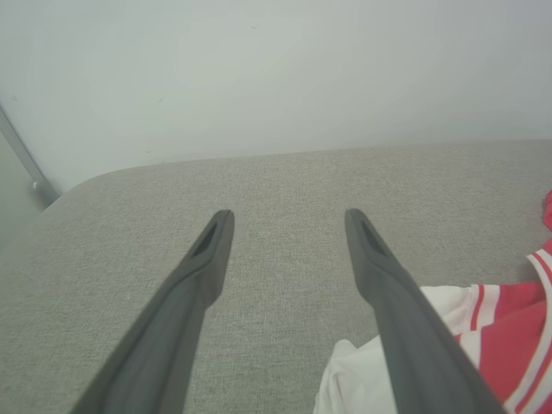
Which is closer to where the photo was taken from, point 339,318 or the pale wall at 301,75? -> Point 339,318 is the nearer one.
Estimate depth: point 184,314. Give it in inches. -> About 2.8in.
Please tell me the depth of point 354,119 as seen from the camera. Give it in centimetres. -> About 57.9cm from the camera.
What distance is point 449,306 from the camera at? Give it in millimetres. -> 186mm, roughly.
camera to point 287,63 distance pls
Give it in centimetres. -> Estimated at 52.0cm.
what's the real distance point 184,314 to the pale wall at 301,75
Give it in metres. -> approx 0.545m
